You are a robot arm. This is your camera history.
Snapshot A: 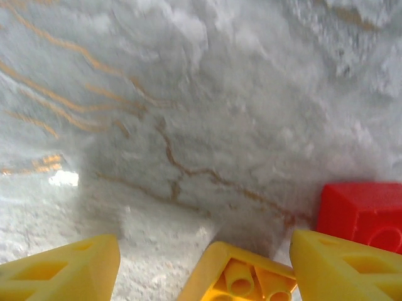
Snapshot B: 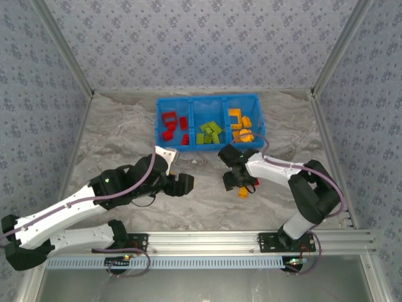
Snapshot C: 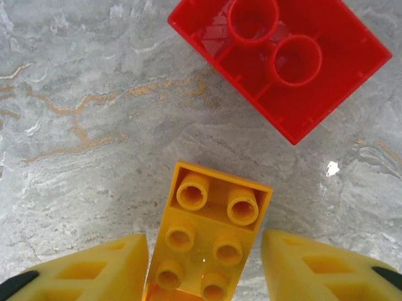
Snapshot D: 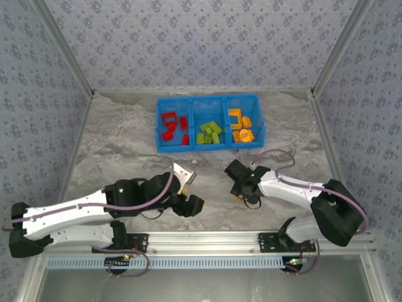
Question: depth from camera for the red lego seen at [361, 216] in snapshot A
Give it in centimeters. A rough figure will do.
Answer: 8 cm

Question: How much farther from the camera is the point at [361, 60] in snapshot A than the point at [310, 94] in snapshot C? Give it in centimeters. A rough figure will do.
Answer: 2 cm

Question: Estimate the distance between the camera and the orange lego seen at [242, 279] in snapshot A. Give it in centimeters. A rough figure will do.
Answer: 9 cm

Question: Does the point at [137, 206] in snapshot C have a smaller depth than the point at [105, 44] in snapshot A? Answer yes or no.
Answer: no

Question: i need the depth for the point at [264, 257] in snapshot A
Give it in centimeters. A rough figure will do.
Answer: 10 cm

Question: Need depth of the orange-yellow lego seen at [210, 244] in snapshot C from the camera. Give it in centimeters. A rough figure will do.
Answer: 9 cm

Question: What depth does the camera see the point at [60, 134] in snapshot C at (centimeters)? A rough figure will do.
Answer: 10 cm

